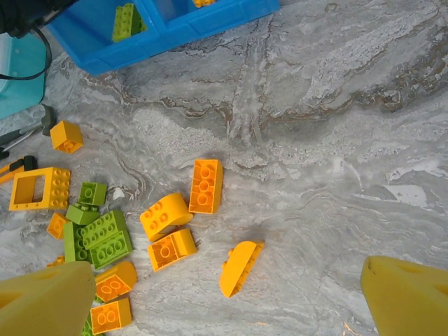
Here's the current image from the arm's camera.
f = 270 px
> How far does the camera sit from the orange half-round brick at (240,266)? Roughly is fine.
Depth: 11 inches.
